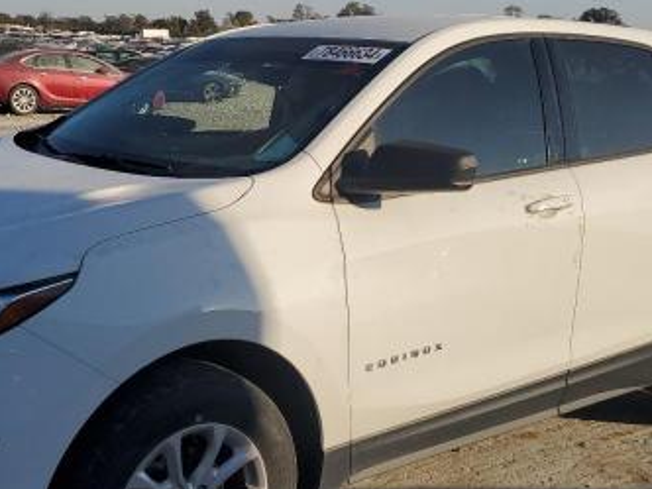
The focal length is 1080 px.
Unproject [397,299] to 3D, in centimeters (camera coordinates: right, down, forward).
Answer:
(23, 18, 350)

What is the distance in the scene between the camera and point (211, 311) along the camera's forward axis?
9.87 feet

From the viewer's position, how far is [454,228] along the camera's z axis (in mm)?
3677

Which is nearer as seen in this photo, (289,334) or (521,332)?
(289,334)

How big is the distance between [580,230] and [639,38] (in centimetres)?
119

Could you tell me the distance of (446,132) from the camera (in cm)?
386

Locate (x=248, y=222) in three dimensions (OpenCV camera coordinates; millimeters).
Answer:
(-230, -64, 3194)

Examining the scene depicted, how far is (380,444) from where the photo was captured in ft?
11.8

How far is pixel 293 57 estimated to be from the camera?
160 inches

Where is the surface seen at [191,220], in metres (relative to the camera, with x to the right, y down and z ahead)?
(-0.39, -0.07, 3.10)

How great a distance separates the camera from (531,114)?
164 inches

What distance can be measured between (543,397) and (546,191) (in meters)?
0.78

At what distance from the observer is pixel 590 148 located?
14.2ft

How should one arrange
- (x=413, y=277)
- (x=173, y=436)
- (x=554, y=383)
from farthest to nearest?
(x=554, y=383) → (x=413, y=277) → (x=173, y=436)

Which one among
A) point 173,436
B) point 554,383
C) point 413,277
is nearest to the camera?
point 173,436

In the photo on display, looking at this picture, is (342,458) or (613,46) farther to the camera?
(613,46)

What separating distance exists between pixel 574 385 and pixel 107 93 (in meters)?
2.27

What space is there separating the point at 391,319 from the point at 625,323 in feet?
4.50

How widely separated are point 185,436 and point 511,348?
1.40 m

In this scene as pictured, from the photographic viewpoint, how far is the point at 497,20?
167 inches

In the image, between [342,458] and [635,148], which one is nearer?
[342,458]

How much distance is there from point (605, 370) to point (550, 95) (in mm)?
1120

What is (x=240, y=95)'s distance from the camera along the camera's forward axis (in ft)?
13.2
